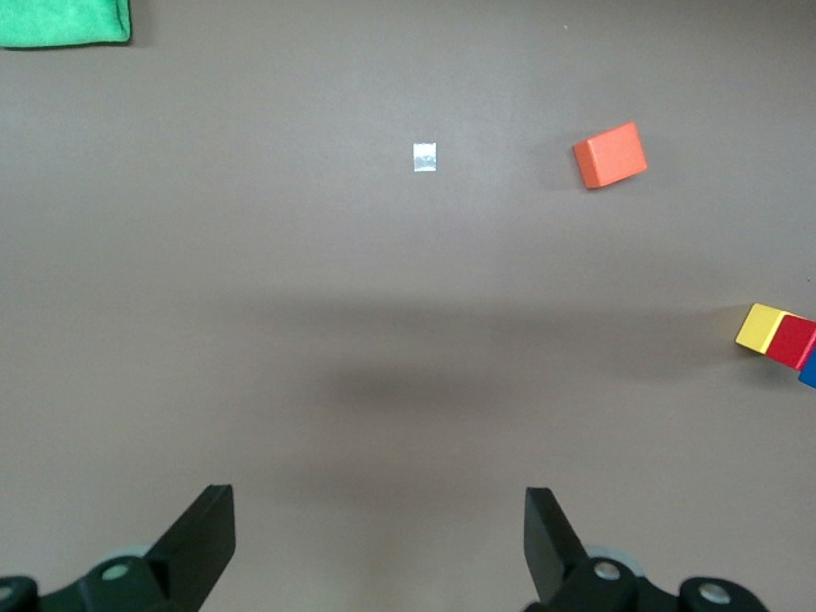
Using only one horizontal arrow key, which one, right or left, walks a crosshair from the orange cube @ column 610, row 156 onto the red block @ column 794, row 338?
right

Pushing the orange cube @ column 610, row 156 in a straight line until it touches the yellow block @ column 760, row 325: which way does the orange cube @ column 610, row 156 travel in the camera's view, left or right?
right

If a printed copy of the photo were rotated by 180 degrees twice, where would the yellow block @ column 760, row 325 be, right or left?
right

